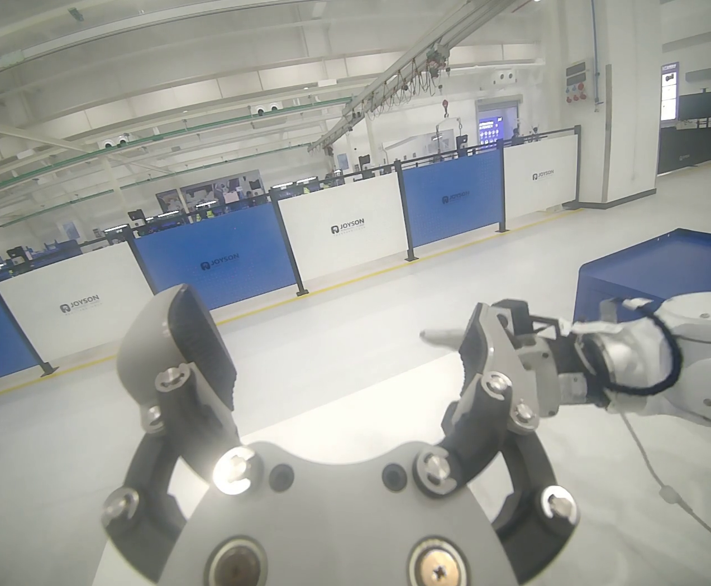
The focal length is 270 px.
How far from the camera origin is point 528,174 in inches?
137.55

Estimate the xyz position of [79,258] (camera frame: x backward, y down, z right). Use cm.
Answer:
(-225.0, -32.5, -257.6)

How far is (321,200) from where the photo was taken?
9.340 feet

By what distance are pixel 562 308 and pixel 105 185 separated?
246.26 inches

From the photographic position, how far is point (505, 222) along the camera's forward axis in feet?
12.182

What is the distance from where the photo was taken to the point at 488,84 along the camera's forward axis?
14.747ft

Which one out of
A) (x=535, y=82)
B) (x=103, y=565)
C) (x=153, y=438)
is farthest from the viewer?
(x=535, y=82)

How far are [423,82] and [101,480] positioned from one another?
6355 mm

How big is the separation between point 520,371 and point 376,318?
2.219 metres

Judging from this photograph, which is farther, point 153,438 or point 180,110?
point 180,110

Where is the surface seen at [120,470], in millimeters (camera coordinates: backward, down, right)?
(-1276, 948, -1249)

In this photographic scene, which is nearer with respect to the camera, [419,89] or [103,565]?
[103,565]

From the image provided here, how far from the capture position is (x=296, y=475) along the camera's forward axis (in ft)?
0.197

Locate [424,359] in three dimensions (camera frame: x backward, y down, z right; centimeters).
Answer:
(-171.4, 42.0, 44.0)

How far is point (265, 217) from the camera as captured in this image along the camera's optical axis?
2.718m

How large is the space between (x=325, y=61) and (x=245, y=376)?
521.8 cm

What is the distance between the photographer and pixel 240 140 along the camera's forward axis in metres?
4.725

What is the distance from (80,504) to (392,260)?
11.071 feet

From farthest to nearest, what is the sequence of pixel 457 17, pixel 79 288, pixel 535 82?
pixel 535 82
pixel 457 17
pixel 79 288

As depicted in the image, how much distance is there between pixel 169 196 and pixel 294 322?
378.2 centimetres

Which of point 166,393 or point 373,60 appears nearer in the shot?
point 166,393

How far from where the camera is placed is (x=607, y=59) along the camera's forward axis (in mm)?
2833

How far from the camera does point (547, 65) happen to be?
3.387m
